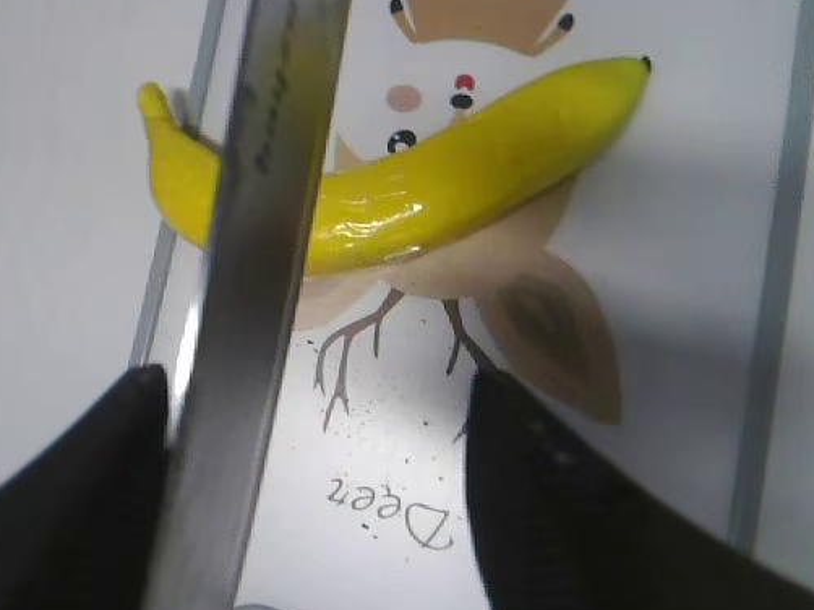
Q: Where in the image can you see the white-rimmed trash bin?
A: There isn't a white-rimmed trash bin in this view.
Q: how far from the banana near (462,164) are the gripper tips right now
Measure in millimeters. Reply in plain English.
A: The separation between the fingertips and the banana near (462,164) measures 152mm.
